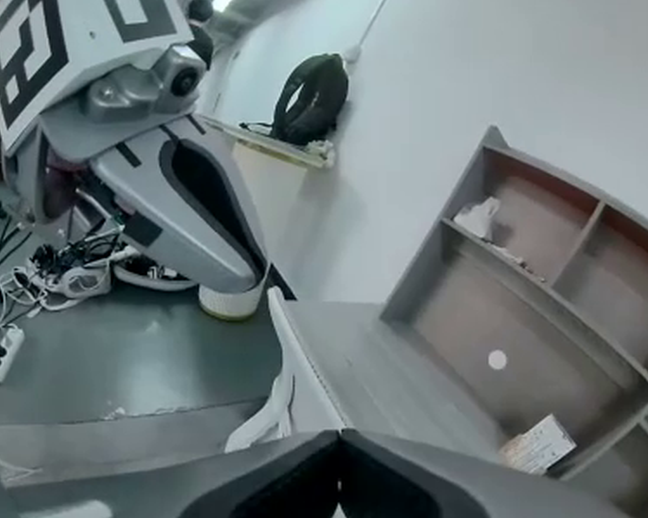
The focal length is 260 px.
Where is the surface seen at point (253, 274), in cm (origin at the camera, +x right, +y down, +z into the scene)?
(-3.7, 0.8, 13.5)

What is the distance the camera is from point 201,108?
4598 mm

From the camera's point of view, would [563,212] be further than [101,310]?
No

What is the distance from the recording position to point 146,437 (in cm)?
62.6

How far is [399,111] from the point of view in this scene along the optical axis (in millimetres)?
960

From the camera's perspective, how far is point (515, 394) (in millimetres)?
515

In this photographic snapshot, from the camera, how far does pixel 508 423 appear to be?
0.504 meters

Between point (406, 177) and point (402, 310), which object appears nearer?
point (402, 310)

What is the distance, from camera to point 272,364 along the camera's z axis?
98.0cm

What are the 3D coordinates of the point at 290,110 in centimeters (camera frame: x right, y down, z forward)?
(-17.9, -77.8, 130.4)

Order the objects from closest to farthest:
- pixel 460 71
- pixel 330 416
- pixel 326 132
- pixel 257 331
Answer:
pixel 330 416 → pixel 460 71 → pixel 257 331 → pixel 326 132

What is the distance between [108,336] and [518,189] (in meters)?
1.363

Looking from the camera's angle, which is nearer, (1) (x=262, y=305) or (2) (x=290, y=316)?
(2) (x=290, y=316)

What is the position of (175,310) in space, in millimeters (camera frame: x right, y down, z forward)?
(-630, 204, 1019)

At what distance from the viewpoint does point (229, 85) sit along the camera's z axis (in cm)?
342.1

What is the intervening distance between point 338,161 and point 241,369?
39.00 inches

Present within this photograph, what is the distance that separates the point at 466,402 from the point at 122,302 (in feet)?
4.158

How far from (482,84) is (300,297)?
1.168 m

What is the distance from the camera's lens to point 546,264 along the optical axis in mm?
517

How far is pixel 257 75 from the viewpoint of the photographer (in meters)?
2.458

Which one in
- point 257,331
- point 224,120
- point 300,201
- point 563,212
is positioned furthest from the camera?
point 224,120

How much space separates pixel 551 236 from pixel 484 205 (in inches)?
7.45

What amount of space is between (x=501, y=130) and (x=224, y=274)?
0.857m
